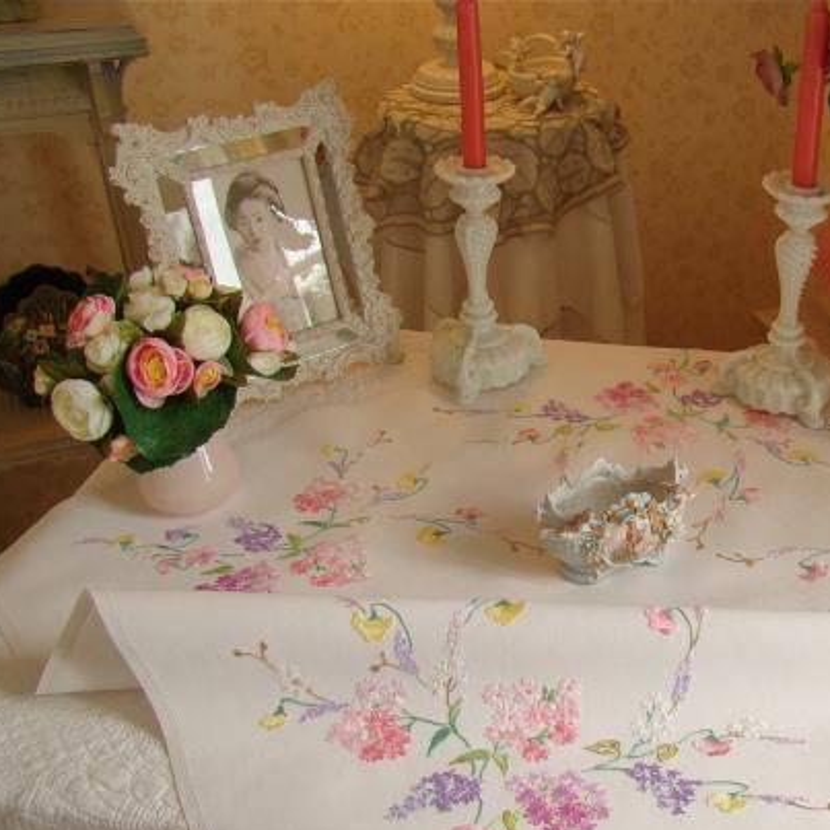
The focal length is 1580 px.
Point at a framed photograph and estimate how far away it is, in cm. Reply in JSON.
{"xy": [270, 221], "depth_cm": 145.5}
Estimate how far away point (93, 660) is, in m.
1.175
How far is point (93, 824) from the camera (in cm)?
111.0
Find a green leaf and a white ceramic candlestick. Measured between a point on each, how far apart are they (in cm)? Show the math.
Green leaf: at (169, 421), depth ≈ 128.3 cm
White ceramic candlestick: at (787, 342), depth ≈ 152.0 cm
Gap across the image ≈ 53.2 cm
Depth gap = 152.0 - 128.3 = 23.7 cm
Distance = sqrt(gap across the image^2 + depth gap^2) = sqrt(53.2^2 + 23.7^2) = 58.2 cm
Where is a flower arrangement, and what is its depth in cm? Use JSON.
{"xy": [157, 363], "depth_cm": 125.5}
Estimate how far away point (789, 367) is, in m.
1.520
